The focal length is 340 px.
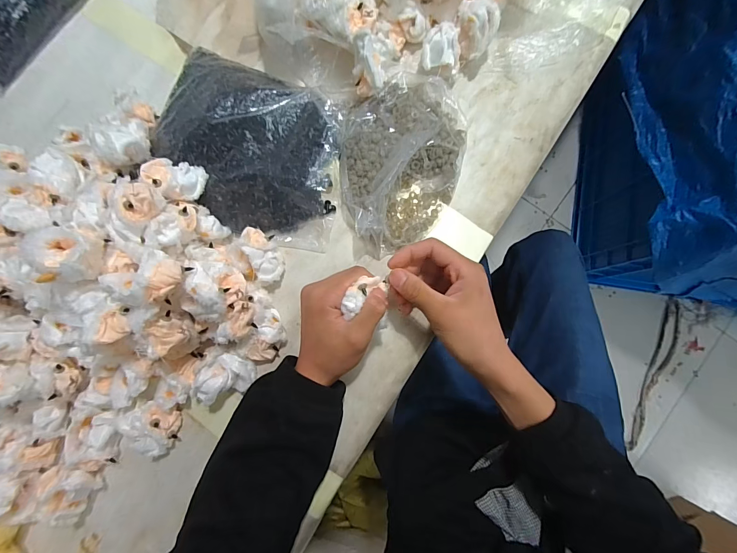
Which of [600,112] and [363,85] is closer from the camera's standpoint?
[363,85]

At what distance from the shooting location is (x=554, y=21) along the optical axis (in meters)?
0.413

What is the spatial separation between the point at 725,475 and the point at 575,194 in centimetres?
90.1

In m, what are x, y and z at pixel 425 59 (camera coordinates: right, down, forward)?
(0.065, -0.249, 0.397)

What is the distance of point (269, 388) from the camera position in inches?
13.08

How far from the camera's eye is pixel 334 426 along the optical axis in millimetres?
340

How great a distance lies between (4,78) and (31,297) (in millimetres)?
311

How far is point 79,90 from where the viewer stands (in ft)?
1.443

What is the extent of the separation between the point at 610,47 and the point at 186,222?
0.518 m

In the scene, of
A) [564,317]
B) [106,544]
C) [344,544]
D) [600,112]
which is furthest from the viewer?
[600,112]

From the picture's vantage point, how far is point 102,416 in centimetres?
35.5

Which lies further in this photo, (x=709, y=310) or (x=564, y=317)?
(x=709, y=310)

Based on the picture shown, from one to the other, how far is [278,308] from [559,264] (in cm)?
42.9

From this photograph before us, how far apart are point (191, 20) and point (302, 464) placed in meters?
0.550

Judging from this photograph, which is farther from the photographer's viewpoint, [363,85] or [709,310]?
[709,310]

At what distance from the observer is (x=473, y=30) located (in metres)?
0.378

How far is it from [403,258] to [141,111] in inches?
14.23

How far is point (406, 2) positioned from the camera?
38.9 cm

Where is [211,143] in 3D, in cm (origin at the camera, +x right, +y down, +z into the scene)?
(-16.9, -14.4, 37.3)

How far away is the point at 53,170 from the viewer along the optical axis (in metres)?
0.357

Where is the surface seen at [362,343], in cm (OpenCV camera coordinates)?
(-0.5, 5.9, 30.5)

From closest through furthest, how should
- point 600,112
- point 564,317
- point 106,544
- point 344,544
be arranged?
point 106,544
point 564,317
point 344,544
point 600,112

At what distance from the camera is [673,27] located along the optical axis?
0.758m
